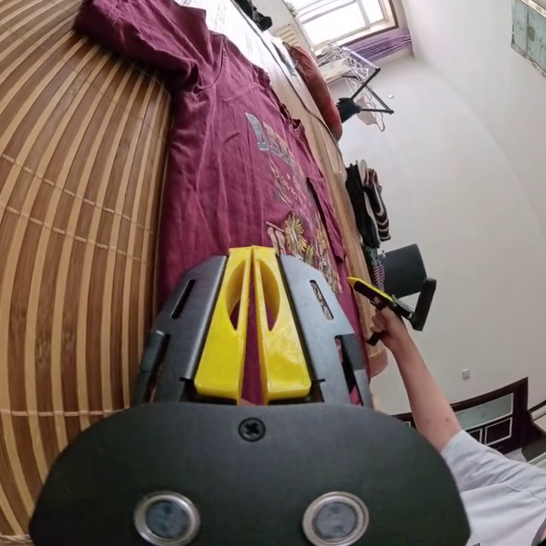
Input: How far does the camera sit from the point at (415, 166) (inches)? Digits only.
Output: 139.9
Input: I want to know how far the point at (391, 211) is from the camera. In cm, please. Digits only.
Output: 369.2
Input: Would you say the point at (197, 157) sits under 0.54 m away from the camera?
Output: yep
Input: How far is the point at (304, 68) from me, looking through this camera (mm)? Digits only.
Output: 1542
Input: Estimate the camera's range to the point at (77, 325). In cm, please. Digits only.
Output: 12.0
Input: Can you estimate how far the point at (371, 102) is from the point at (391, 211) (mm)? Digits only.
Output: 2053
